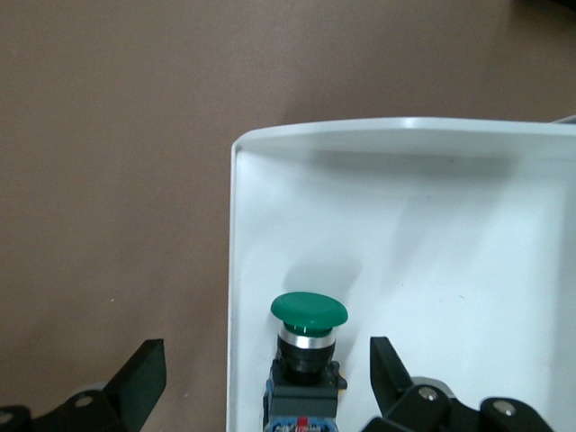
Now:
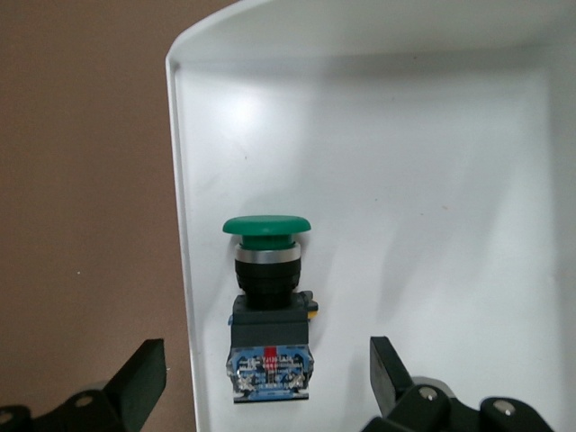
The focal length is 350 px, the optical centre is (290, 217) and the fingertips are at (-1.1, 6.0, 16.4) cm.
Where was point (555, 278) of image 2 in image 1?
[550, 366]
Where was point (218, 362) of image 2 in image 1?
[249, 412]
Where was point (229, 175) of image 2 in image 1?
[275, 251]
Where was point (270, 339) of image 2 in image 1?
[303, 411]
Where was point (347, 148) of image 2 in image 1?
[382, 237]
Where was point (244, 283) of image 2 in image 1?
[285, 360]
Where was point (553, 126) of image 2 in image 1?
[565, 234]
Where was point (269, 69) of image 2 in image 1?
[321, 159]
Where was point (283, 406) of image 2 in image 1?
out of view
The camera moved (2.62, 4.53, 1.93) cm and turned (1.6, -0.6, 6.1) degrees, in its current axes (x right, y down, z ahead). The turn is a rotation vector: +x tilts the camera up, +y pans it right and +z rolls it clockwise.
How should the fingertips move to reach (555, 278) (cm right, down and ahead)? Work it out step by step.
Match in image 1: (550, 366)
Lens distortion: small
Without the rotation = (550, 366) rotated by (-1.6, 0.6, -6.1) degrees = (574, 350)
Parallax in y = 350 - 278 = 72 px
Pixels from centre = 350 - 217 = 133 px
Depth = (focal length * move down - pixels from centre * move ahead) / parallax = (350 * 4.53 - 133 * 1.93) / 72 = (1585.5 - 256.69) / 72 = 1328.81 / 72 = 18.5 cm
Right of the camera ≈ 14.2 cm
Down from the camera ≈ 3.3 cm
From the fingertips = (right, down, depth) - fingertips = (14.2, 3.3, 18.5) - (-1.1, 6.0, 16.4) = (15.3, -2.7, 2.1) cm
If I closed now, would that point be between the fingertips? no
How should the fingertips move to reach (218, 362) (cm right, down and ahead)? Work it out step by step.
Match in image 1: (249, 412)
Lens distortion: small
Without the rotation = (249, 412) rotated by (-1.6, 0.6, -6.1) degrees = (274, 428)
Parallax in y = 428 - 362 = 66 px
Pixels from centre = 428 - 217 = 211 px
Depth = (focal length * move down - pixels from centre * move ahead) / parallax = (350 * 4.53 - 211 * 1.93) / 66 = (1585.5 - 407.23) / 66 = 1178.27 / 66 = 17.9 cm
Right of the camera = (x - centre x) * depth / focal length = (218 - 290) * 17.9 / 350 = -3.7 cm
Down from the camera = (y - centre y) * depth / focal length = (362 - 217) * 17.9 / 350 = 7.4 cm
From the fingertips = (right, down, depth) - fingertips = (-3.7, 7.4, 17.9) - (-1.1, 6.0, 16.4) = (-2.6, 1.4, 1.5) cm
If I closed now, would that point be between the fingertips? maybe
